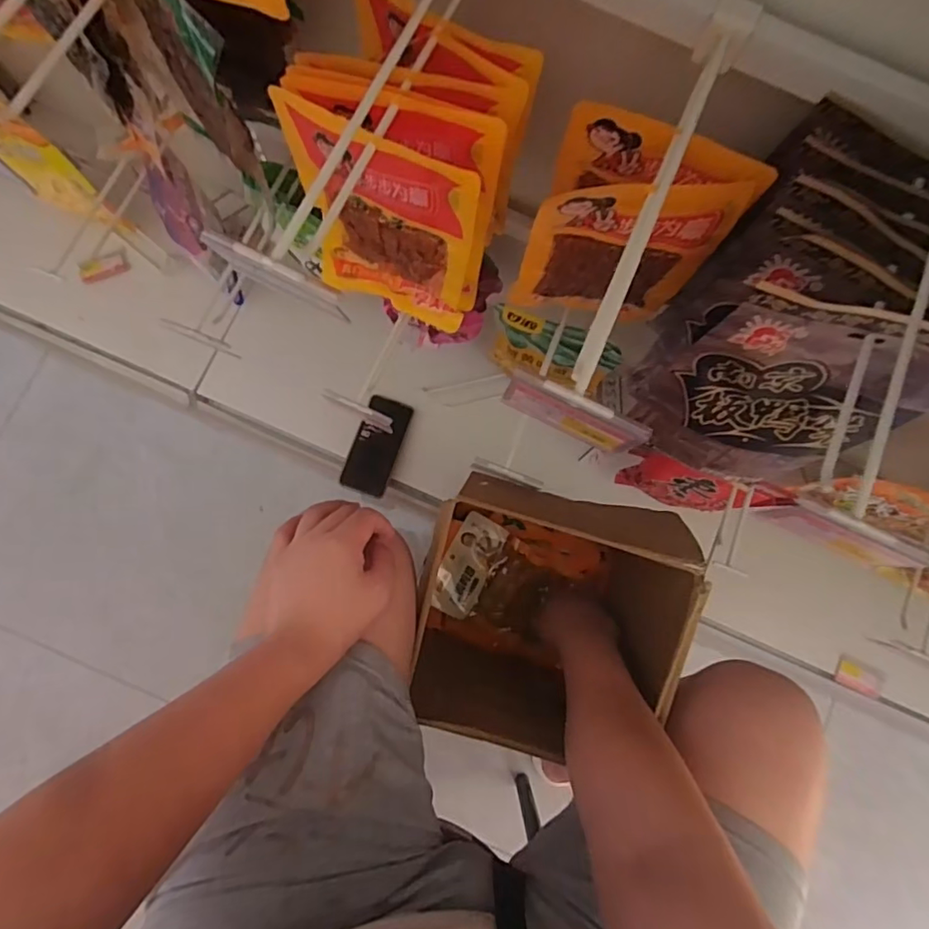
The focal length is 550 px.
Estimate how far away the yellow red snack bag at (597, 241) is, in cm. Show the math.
Endpoints: (509, 302), (747, 184)
Real size ≈ 22.2 cm
Apparent size = √((747 − 509)² + (302 − 184)²) = 266 px
Depth = focal length × real size ÷ apparent size = 550 × 22.2 ÷ 266 = 45.9 cm
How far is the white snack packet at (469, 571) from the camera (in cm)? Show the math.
Endpoints: (493, 521), (443, 612)
Real size ≈ 15.6 cm
Apparent size = √((493 − 443)² + (612 − 521)²) = 104 px
Depth = focal length × real size ÷ apparent size = 550 × 15.6 ÷ 104 = 82.5 cm
